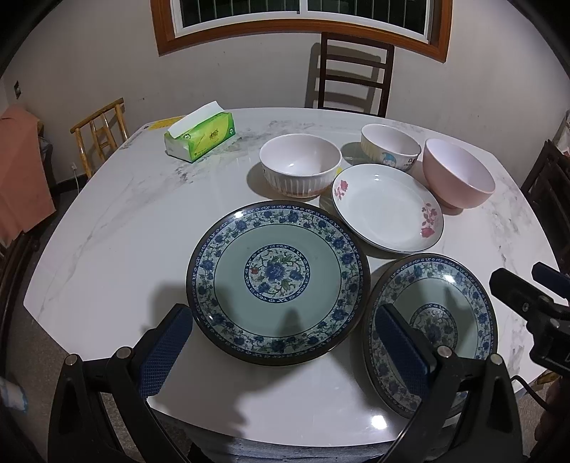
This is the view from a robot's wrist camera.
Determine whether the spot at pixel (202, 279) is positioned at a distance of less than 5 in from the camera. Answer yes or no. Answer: no
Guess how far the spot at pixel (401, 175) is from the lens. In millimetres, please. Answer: The spot at pixel (401, 175) appears at a camera distance of 312 mm.
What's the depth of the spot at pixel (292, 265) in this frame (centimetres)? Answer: The distance between the lens and the spot at pixel (292, 265) is 24.7 cm.
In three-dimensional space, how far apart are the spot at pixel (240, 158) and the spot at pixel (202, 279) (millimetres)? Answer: The segment joining the spot at pixel (240, 158) and the spot at pixel (202, 279) has a length of 258 mm.
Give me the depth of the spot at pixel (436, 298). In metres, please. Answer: Looking through the camera, the spot at pixel (436, 298) is about 0.212 m away.
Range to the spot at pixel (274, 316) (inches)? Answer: The spot at pixel (274, 316) appears at a camera distance of 8.4 in.
